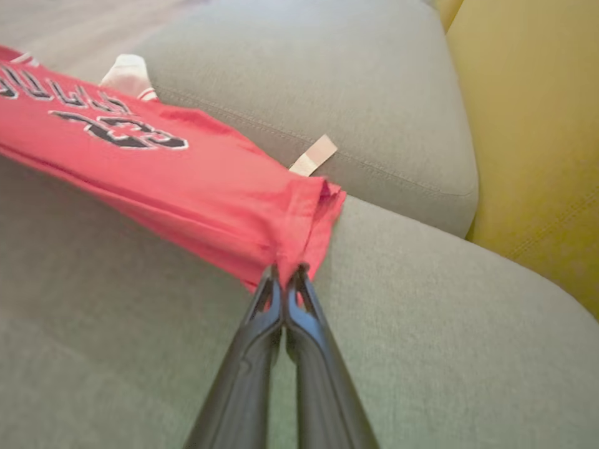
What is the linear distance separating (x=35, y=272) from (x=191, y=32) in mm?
450

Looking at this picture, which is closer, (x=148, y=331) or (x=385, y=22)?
(x=148, y=331)

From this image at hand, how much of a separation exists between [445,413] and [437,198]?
0.310 metres

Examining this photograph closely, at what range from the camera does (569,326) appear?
0.909ft

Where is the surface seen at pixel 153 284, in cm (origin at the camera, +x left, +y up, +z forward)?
(8.4, -3.5, 17.1)

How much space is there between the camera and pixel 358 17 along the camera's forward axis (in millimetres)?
721

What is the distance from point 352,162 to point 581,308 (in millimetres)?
293

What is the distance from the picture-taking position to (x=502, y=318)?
24.8 cm

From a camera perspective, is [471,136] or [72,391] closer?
[72,391]

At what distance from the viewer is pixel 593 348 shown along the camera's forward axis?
26.9 centimetres

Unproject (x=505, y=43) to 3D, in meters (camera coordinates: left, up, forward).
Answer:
(-0.404, 0.355, 0.640)

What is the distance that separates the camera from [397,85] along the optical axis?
53.1 centimetres

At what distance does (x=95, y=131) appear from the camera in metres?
0.222

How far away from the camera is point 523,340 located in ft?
0.784

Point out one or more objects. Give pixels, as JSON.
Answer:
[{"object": "red garment", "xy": [231, 193]}]

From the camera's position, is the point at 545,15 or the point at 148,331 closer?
the point at 148,331

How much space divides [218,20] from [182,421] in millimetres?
587

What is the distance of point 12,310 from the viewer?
0.139 metres
